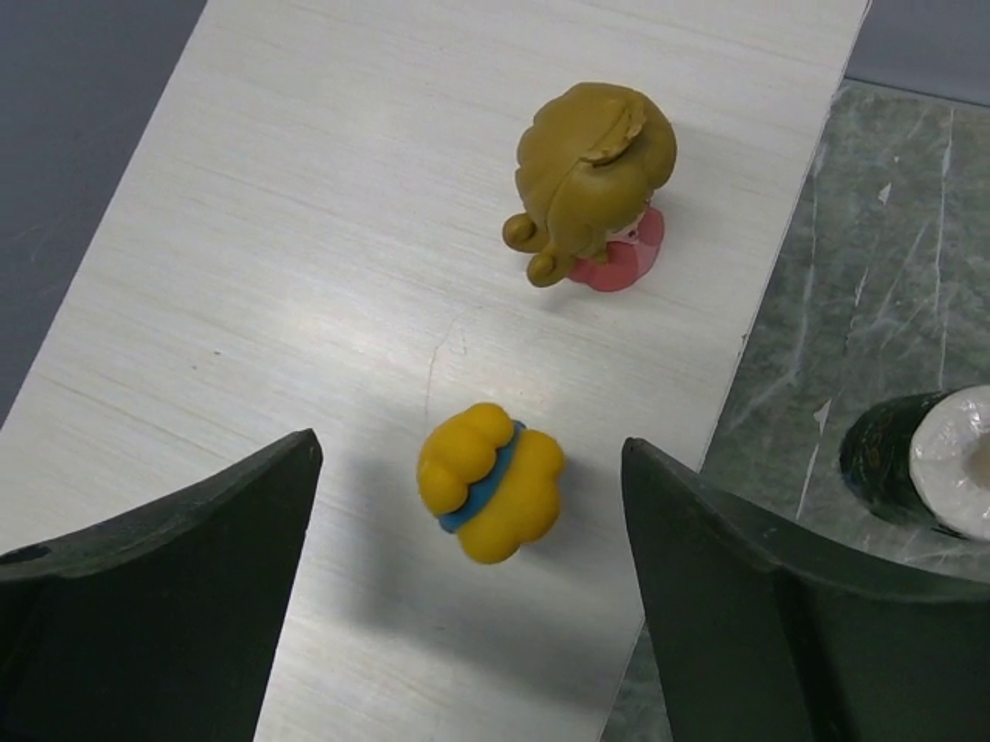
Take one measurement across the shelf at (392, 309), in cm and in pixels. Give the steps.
Physical size ~ 19.7 cm
Edges: (110, 206), (713, 426)
Apparent size = sqrt((713 - 110)**2 + (426 - 206)**2) = 642 px
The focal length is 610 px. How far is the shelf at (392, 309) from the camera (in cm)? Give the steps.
Distance = focal length * physical size / apparent size = 610 * 19.7 / 642 = 18.7 cm
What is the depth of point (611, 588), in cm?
15.7
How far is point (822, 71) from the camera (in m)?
0.171
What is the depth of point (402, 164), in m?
0.183
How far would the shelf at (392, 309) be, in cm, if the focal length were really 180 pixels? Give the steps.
Distance = focal length * physical size / apparent size = 180 * 19.7 / 642 = 5.5 cm
